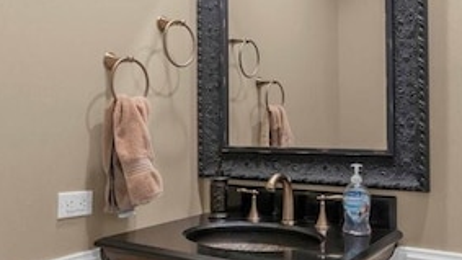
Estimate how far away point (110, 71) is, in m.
1.562
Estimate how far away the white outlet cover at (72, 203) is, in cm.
145.6
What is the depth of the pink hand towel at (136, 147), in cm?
149.9
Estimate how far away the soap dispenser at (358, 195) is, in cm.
145.1
